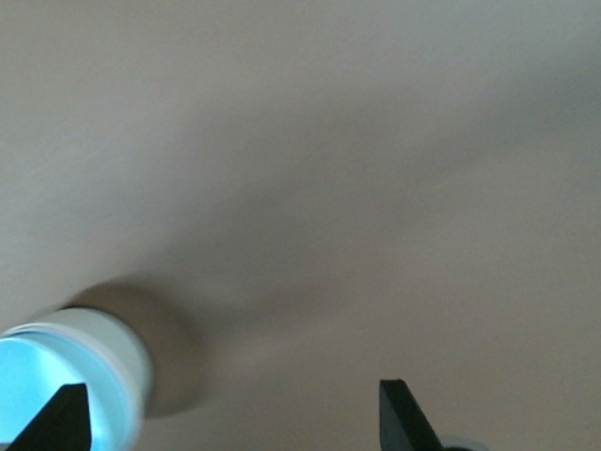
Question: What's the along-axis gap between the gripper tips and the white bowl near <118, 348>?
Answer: around 17.3 cm

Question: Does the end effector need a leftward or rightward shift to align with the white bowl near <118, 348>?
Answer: left

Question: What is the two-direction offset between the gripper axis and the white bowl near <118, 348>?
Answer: left 9.1 cm; down 5.7 cm

